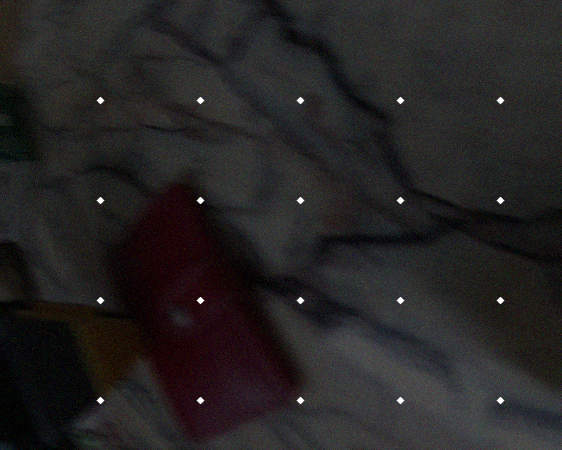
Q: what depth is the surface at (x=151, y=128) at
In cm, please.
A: 20.8 cm
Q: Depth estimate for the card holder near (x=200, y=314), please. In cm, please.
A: 17.2 cm
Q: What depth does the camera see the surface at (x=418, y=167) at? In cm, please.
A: 12.7 cm
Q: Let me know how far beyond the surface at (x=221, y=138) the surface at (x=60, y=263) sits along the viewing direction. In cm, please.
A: 12.1 cm
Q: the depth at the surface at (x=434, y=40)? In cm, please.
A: 11.8 cm
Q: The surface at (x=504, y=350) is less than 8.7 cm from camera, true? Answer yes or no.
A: no
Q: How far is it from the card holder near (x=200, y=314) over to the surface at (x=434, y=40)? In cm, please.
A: 13.2 cm
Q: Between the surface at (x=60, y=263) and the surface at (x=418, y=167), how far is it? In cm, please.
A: 27.3 cm
